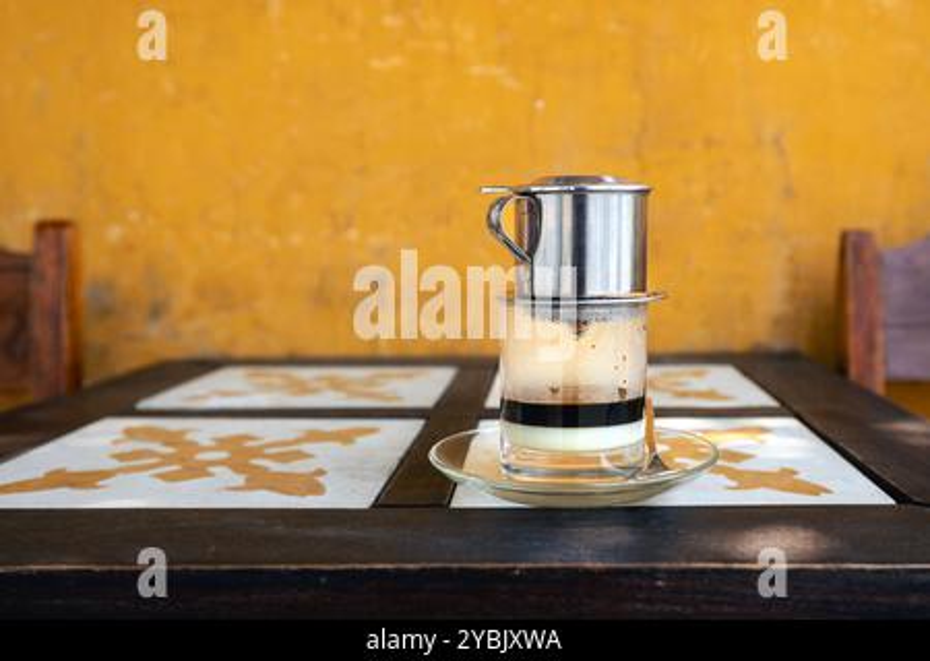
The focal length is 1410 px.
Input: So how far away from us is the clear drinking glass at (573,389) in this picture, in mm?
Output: 682 mm
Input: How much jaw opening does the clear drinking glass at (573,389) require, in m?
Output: 0.069 m
